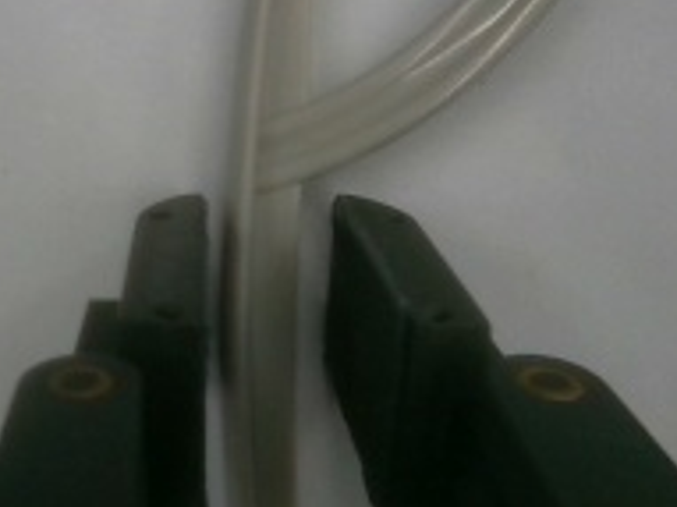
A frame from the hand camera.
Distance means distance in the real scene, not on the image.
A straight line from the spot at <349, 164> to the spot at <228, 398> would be 3.8 centimeters long.
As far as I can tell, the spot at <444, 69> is 11.3 centimeters from the camera.
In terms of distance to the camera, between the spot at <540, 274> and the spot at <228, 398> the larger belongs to the spot at <540, 274>.
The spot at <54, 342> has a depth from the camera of 10.8 centimeters.
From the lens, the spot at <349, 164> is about 11.2 centimeters away.
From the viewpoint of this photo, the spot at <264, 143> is 10.7 centimeters away.
